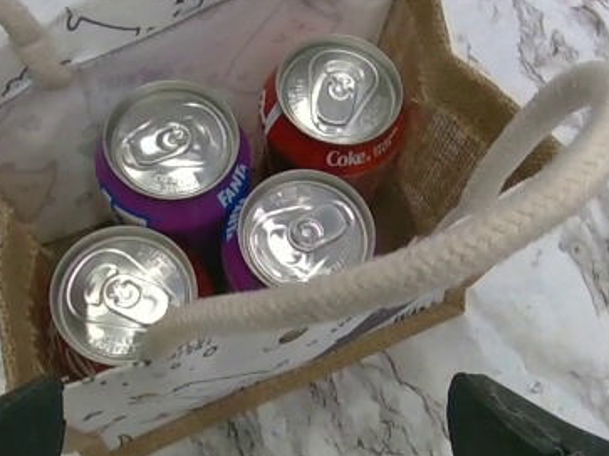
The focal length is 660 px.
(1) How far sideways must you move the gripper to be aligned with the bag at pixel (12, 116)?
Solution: 9.8 cm to the left
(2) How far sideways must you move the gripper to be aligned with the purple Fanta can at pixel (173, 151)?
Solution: 3.6 cm to the left
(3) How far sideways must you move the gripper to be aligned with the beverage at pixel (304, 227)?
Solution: 1.5 cm to the right
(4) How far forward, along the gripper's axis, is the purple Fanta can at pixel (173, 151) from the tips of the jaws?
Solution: 13.3 cm
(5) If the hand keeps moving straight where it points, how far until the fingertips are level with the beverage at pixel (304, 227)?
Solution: 10.6 cm
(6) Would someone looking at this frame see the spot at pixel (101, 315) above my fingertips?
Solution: yes
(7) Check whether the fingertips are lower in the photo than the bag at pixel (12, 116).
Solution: yes
